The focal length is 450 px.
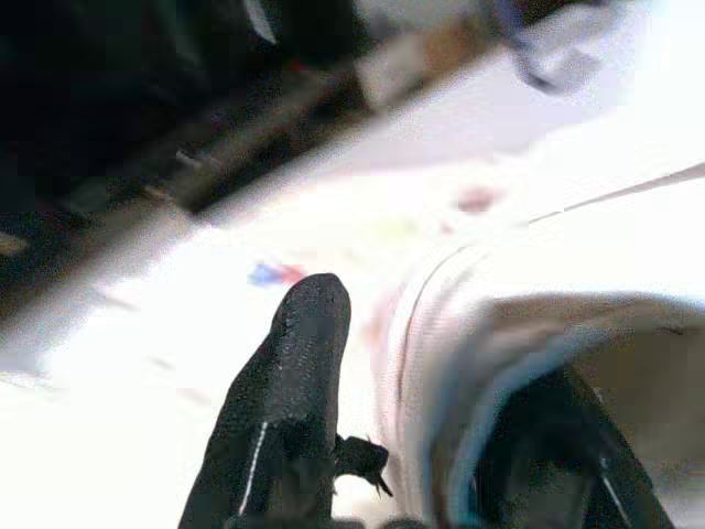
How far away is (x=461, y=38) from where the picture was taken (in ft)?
2.825

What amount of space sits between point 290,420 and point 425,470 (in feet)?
0.080

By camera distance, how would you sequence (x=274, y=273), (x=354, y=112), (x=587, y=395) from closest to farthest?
(x=587, y=395) → (x=274, y=273) → (x=354, y=112)

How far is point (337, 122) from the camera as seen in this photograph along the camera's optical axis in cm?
82.9

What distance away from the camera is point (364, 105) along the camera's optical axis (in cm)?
84.4

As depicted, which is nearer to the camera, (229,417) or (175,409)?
(229,417)

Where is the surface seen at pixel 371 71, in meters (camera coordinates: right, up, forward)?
(0.026, 0.378, 0.865)

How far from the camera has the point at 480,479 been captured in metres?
0.063

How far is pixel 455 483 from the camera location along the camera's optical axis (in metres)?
0.065

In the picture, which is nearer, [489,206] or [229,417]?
[229,417]

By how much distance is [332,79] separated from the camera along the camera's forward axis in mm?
880

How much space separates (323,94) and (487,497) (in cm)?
90.1

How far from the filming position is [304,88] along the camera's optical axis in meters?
0.899

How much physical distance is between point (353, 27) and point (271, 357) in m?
1.003

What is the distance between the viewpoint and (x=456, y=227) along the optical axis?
1.111 ft

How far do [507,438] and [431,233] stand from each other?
0.289 m

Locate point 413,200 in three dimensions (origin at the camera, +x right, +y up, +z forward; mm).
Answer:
(48, 57, 386)
